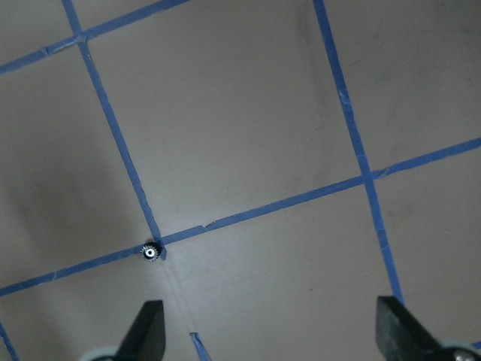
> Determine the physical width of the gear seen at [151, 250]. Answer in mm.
22mm.
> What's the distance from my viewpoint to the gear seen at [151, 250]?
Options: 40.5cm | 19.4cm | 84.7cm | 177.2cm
40.5cm
